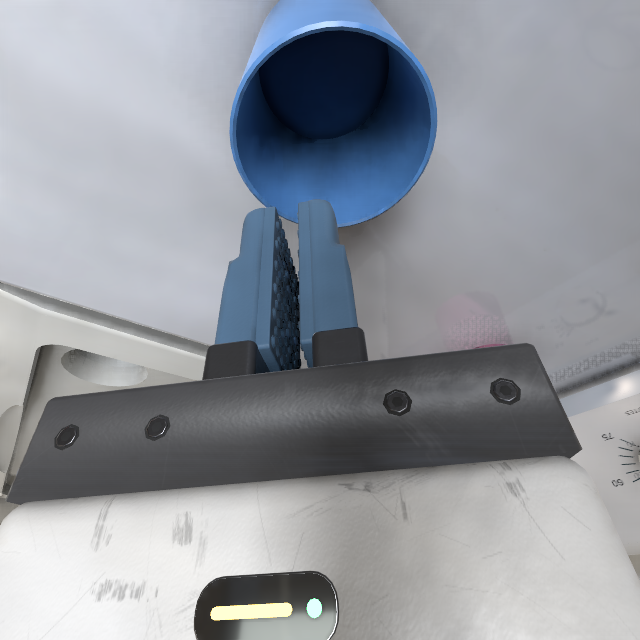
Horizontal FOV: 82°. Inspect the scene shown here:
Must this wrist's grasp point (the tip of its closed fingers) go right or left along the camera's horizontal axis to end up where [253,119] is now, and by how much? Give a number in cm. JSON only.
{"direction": "left", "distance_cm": 1.9}

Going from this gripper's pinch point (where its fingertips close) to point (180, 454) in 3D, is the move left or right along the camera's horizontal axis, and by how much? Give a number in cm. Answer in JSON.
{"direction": "left", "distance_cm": 1.6}

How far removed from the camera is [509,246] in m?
0.248

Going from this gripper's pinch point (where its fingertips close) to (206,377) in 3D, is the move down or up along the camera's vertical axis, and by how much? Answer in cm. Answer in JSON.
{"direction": "down", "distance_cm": 3.7}

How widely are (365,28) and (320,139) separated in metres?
0.086

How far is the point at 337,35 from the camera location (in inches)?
5.85

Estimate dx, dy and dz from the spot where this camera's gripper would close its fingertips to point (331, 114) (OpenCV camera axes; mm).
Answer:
(13, -71, 44)

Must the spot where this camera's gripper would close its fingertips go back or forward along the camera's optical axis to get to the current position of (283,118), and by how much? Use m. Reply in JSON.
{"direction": "forward", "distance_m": 0.044}

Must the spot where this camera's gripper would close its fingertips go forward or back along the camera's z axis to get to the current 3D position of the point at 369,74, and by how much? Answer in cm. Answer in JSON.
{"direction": "forward", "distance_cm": 3.1}

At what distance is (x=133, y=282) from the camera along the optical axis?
25.9 cm

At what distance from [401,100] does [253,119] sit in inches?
2.33

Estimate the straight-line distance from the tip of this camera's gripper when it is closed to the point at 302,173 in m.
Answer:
0.053

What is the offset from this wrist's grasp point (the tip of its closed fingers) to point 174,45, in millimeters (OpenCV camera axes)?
(-52, -87, 22)

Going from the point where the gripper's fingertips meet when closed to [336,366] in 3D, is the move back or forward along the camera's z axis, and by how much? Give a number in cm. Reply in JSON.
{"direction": "back", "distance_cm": 6.0}

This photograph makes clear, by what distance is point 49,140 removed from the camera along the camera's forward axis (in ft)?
0.585

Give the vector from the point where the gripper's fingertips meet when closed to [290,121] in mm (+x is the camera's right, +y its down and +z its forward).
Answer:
(-6, -69, 46)

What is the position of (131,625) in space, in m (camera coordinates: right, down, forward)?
(-0.025, 0.041, 0.049)

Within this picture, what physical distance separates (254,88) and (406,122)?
63 millimetres

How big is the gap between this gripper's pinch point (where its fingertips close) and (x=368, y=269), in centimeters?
13.7

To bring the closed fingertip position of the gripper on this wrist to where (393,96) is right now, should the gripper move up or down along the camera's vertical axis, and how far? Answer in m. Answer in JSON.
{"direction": "up", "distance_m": 0.069}
